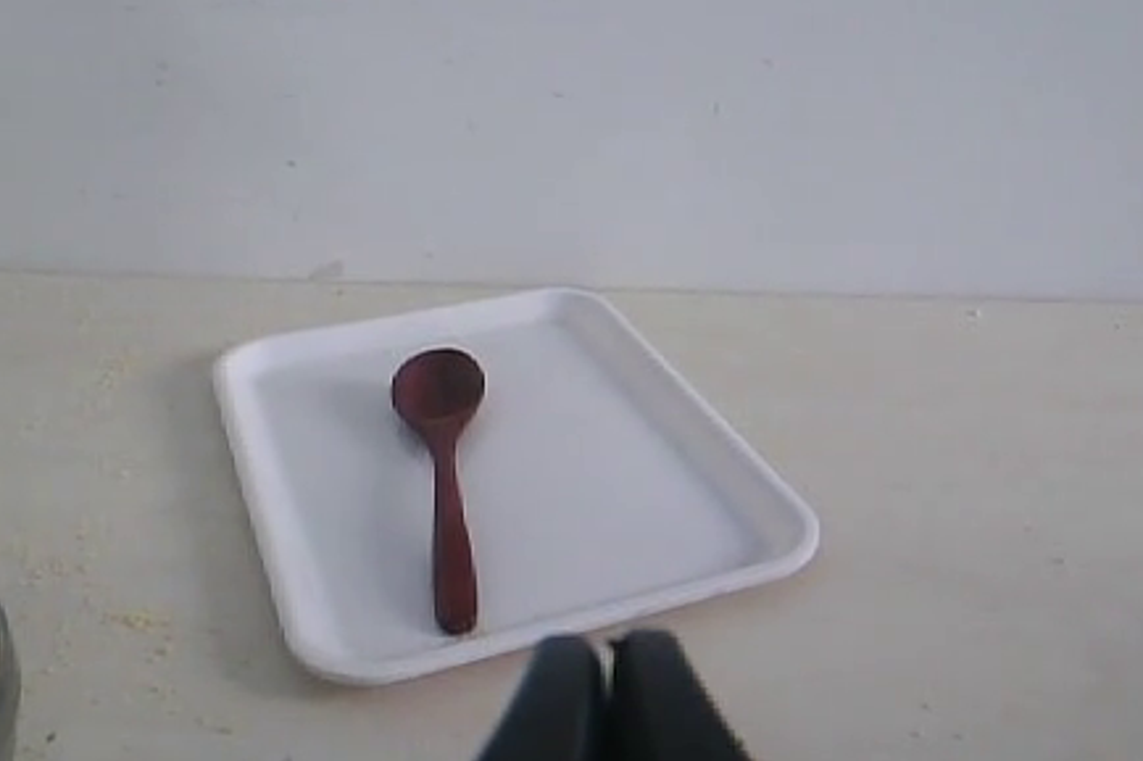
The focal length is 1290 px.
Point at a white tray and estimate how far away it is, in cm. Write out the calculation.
Location: (617, 501)
Edges: (257, 529), (711, 411)
Size in pixels = √((711 − 257)² + (529 − 411)²) = 469 px
Actual size ≈ 19.4 cm
Depth = focal length × actual size ÷ size in pixels = 1290 × 19.4 ÷ 469 = 53.4 cm
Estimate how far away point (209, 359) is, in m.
0.63
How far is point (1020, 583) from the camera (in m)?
0.47
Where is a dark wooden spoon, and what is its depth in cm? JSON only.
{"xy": [438, 383], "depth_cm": 57.5}
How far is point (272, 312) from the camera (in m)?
0.68
